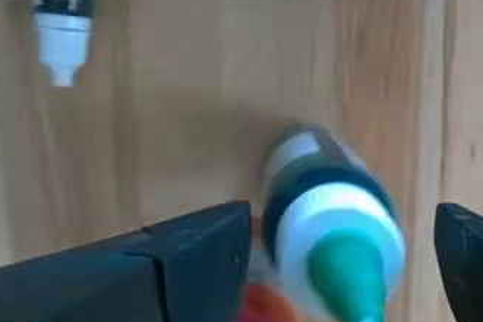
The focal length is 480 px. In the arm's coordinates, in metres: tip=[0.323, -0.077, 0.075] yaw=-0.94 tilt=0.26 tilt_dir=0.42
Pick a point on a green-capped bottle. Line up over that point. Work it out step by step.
Green-capped bottle: at (331, 246)
Going straight down, the gripper lands at: (350, 220)
Error right in the image: about -0.006 m
Error up in the image: about -0.001 m
Image right, in the arm's axes = (cos(yaw), sin(yaw)) = (cos(-0.94), sin(-0.94)) = (0.590, -0.808)
Image up, in the arm's axes = (-sin(yaw), cos(yaw)) = (0.808, 0.590)
Move = error right * image right + error up * image up = -0.006 * (0.590, -0.808) + (-0.001) * (0.808, 0.590) = (-0.004, 0.004) m
Target = tip + move = (0.323, -0.077) + (-0.004, 0.004) = (0.319, -0.073) m
Distance to move = sqrt((-0.004)^2 + 0.004^2) = 0.006 m
Already lined up (within 0.02 m)? 0.006 < 0.02, so yes
